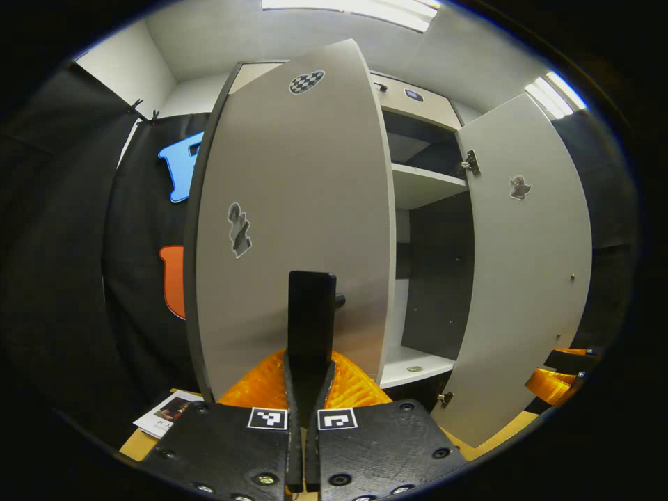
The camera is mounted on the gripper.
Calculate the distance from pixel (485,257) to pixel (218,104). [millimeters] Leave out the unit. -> 488
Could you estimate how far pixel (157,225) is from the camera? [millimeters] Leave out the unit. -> 546
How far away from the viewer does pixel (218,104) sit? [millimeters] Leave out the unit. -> 222
